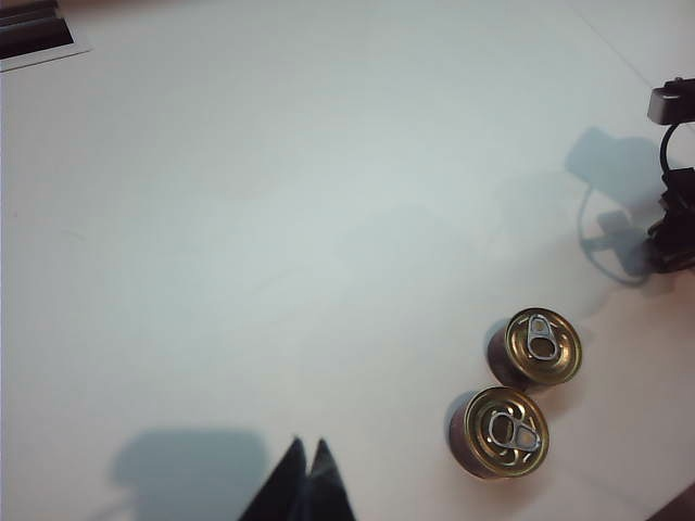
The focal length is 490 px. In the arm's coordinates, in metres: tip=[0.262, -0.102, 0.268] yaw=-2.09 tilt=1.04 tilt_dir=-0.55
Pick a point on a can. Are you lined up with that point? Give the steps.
Can: pixel (497, 429)
Spot straight below the gripper: below the image
Gap right in the image ≈ 0.109 m
Gap up in the image ≈ 0.053 m
Image right, in the arm's axes = (cos(yaw), sin(yaw)) = (cos(-2.09), sin(-2.09)) = (-0.496, -0.868)
Image up, in the arm's axes = (-sin(yaw), cos(yaw)) = (0.868, -0.496)
Move = gap right * image right + gap up * image up = 0.109 * (-0.496, -0.868) + 0.053 * (0.868, -0.496) = (-0.008, -0.121) m
Target = tip + move = (0.262, -0.102) + (-0.008, -0.121) = (0.254, -0.223) m
Distance to move = sqrt((-0.008)^2 + (-0.121)^2) = 0.121 m
Lined up (within 0.02 m)? 0.121 >= 0.02, so no
